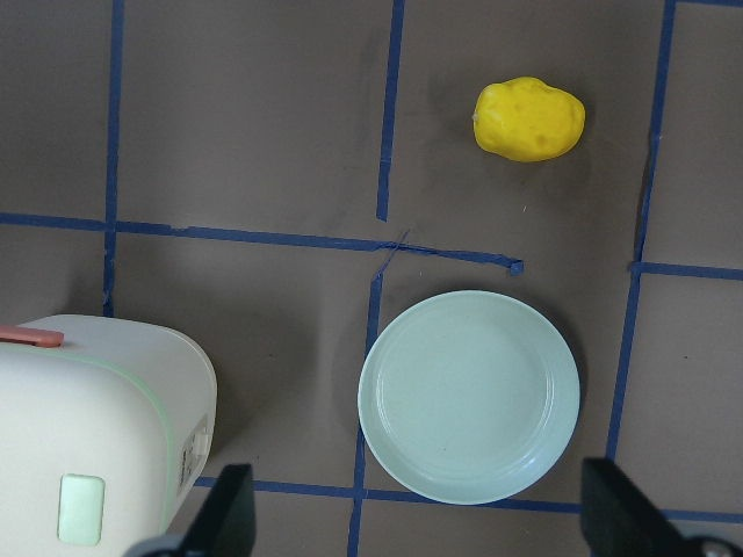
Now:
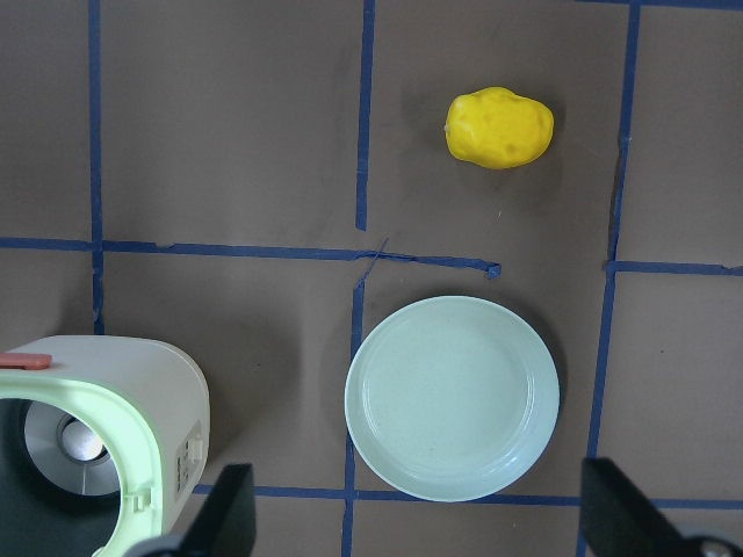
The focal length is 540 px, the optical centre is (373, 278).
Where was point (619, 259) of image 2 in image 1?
[645, 260]
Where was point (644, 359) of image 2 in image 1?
[667, 364]
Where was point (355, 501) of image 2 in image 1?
[364, 501]
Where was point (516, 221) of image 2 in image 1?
[541, 217]
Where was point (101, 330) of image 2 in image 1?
[110, 312]
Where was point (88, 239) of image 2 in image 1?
[102, 219]
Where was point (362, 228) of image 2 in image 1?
[383, 218]
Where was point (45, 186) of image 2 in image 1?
[60, 163]
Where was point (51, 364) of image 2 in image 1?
[63, 343]
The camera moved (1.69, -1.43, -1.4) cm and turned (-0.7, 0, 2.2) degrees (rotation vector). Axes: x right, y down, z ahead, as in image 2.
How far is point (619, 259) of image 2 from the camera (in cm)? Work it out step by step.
In image 1: (645, 260)
Lens distortion: small
Corrected for the turn = (645, 260) rotated by (0.7, 0, -2.2) degrees = (644, 243)
Parallax in x = 644 - 619 = 25 px
Pixels from centre = 644 - 373 = 271 px
Depth = (focal length × move right - pixels from centre × move ahead) / parallax = (540 × 1.69 - 271 × (-1.4)) / 25 = (912.6 - (-379.4)) / 25 = 1292 / 25 = 51.7 cm
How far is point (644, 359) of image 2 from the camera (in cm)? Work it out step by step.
In image 1: (667, 364)
Lens distortion: small
Corrected for the turn = (667, 364) rotated by (0.7, 0, -2.2) degrees = (669, 346)
Parallax in x = 669 - 644 = 25 px
Pixels from centre = 669 - 373 = 296 px
Depth = (focal length × move right - pixels from centre × move ahead) / parallax = (540 × 1.69 - 296 × (-1.4)) / 25 = (912.6 - (-414.4)) / 25 = 1327 / 25 = 53.1 cm
